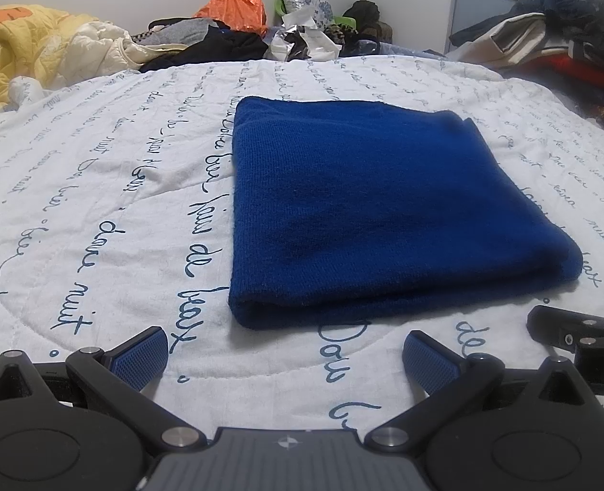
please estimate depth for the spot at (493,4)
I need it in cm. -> The depth is 161.0 centimetres.
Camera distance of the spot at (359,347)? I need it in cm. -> Roughly 15.1 centimetres.
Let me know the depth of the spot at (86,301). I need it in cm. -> About 15.9 centimetres from the camera.
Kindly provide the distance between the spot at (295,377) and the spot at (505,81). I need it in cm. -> 89.8 centimetres or so.
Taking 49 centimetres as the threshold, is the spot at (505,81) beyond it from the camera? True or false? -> True.
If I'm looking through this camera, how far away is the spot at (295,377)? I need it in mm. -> Its depth is about 138 millimetres.
